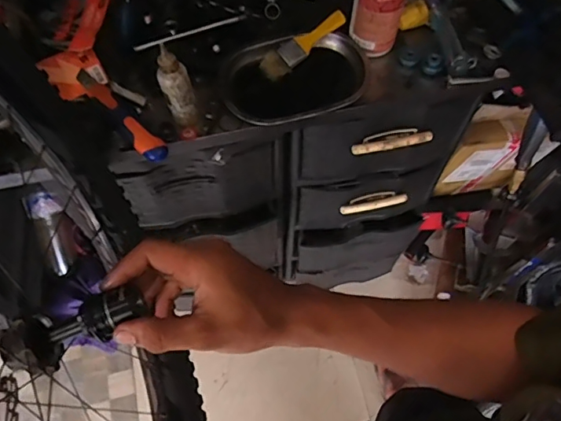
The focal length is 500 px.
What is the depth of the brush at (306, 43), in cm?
75.8
